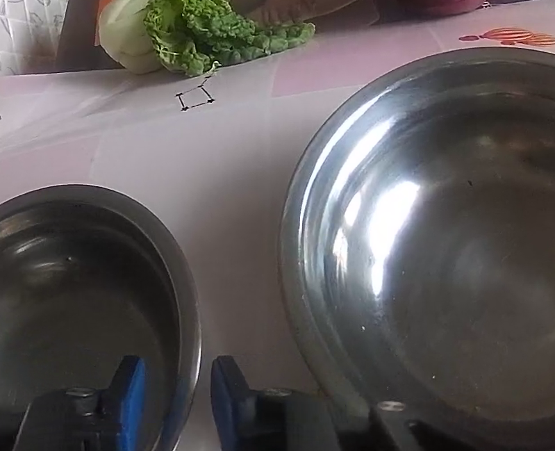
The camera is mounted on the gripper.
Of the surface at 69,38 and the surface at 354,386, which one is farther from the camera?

the surface at 69,38

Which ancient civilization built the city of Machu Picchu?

The Inca

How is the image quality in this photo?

The picture is somewhat soft, with bright glare on the metal.

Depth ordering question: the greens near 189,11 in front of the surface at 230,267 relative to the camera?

no

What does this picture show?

Two shiny metal bowls sit on a pale pink and white patterned surface, with leafy green vegetables behind them and dark gripper fingers at the bottom edge.

